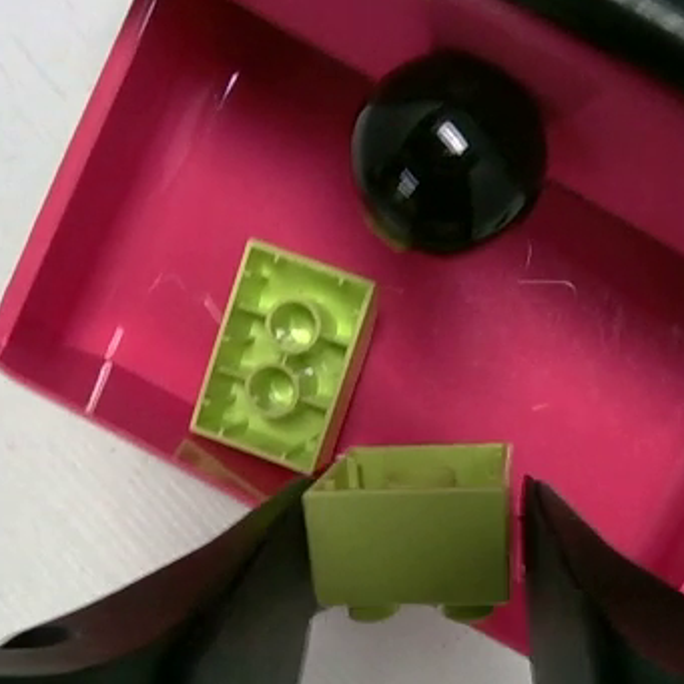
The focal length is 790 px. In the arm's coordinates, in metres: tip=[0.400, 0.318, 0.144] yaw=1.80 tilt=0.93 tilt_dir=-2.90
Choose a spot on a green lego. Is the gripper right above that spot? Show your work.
Green lego: pixel (295, 333)
Going straight down, the gripper lands at: (420, 498)
Offset right in the image ~ -0.033 m
Offset up in the image ~ 0.036 m
Image right, in the arm's axes = (cos(yaw), sin(yaw)) = (cos(1.80), sin(1.80)) = (-0.227, 0.974)
Image up, in the arm's axes = (-sin(yaw), cos(yaw)) = (-0.974, -0.227)
Move = offset right * image right + offset up * image up = -0.033 * (-0.227, 0.974) + 0.036 * (-0.974, -0.227) = (-0.028, -0.040) m
Target = tip + move = (0.400, 0.318) + (-0.028, -0.040) = (0.372, 0.278) m
Distance to move = sqrt((-0.028)**2 + (-0.040)**2) = 0.049 m
Lined up (within 0.02 m)? 0.049 >= 0.02, so no
